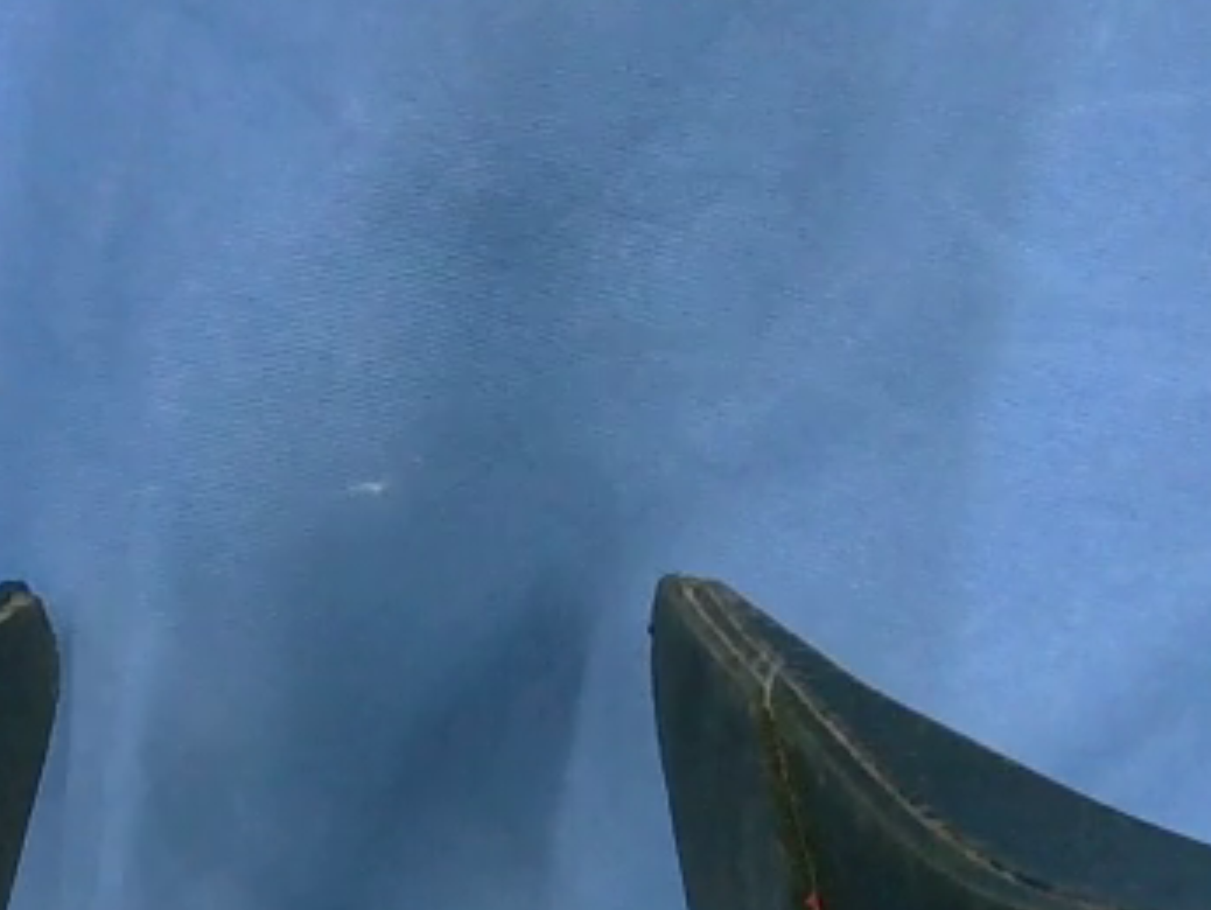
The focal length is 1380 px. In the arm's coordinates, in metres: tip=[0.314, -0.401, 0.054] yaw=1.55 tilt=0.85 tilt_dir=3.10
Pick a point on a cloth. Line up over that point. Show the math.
Cloth: at (337, 134)
Spot straight below the gripper: (351, 585)
Offset right in the picture ≈ -0.001 m
Offset up in the picture ≈ 0.055 m
Picture right, in the arm's axes = (cos(yaw), sin(yaw)) = (cos(1.55), sin(1.55)) = (0.021, 1.000)
Picture up, in the arm's axes = (-sin(yaw), cos(yaw)) = (-1.000, 0.021)
Move = offset right · picture right + offset up · picture up = -0.001 · (0.021, 1.000) + 0.055 · (-1.000, 0.021) = (-0.055, 0.000) m
New position = tip + move = (0.314, -0.401) + (-0.055, 0.000) = (0.259, -0.401) m
Distance to move = √((-0.055)² + 0.000²) = 0.055 m
Lined up before moving (within 0.02 m)? 0.055 ≥ 0.02, so no
